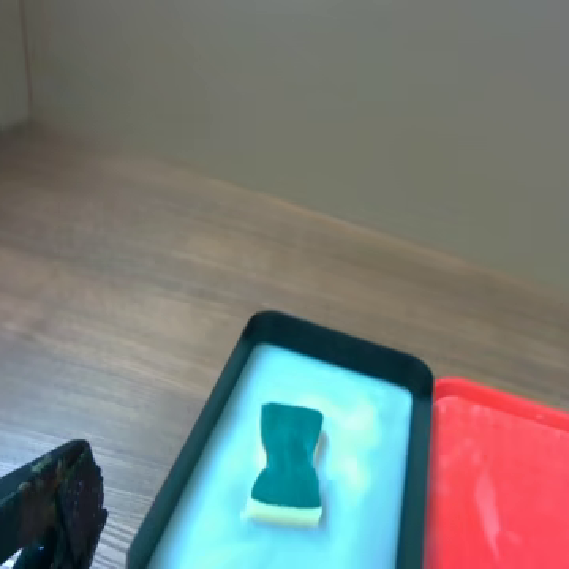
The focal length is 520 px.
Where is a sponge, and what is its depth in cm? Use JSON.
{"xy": [285, 500], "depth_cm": 37.3}
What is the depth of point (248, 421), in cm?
44.8
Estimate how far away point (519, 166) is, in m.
0.678
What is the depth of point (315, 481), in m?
0.391
